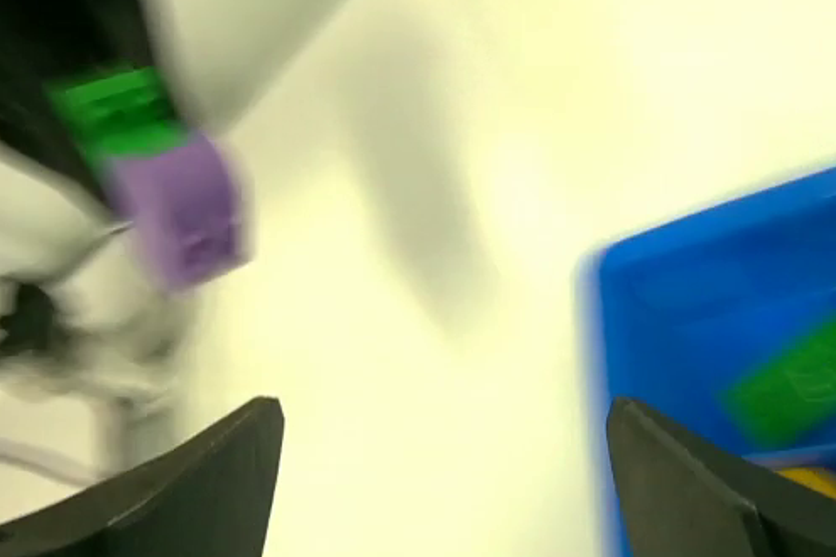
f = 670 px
(1) An arrow in the image starts at the smooth purple brick near (179,194) and ends at the green brick near (787,397). Ignoring vertical movement, which way does it point, left or right?
Solution: Right
(2) Drawing a vertical divider line midway between the green brick near (787,397) and the smooth purple brick near (179,194), which side of it is the smooth purple brick near (179,194) on, right or left?
Solution: Left
(3) Turned upside down by a half turn, would the image show the blue bin near (711,291) in its right half?
Solution: No
